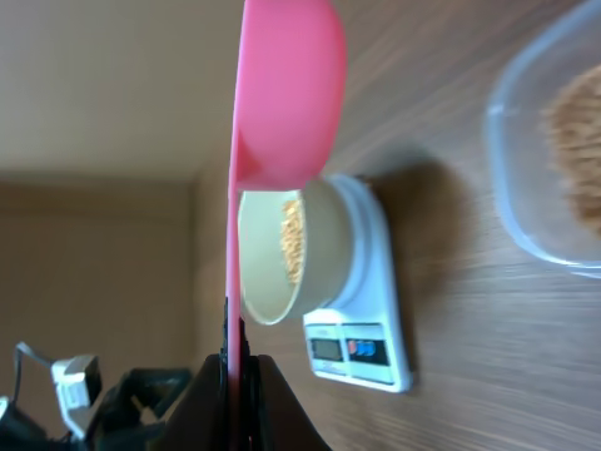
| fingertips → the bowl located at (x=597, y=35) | 9 inches |
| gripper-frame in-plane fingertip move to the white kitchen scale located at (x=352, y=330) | 4 inches right, then 8 inches down |
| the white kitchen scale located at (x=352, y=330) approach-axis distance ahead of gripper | 10 inches |
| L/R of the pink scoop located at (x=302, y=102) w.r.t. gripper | right |
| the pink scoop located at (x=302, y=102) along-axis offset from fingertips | 2 inches |
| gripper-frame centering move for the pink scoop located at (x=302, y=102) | 1 inch right, then 2 inches up |
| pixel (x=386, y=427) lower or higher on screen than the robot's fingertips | lower |
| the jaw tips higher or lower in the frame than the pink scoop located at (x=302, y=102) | lower |
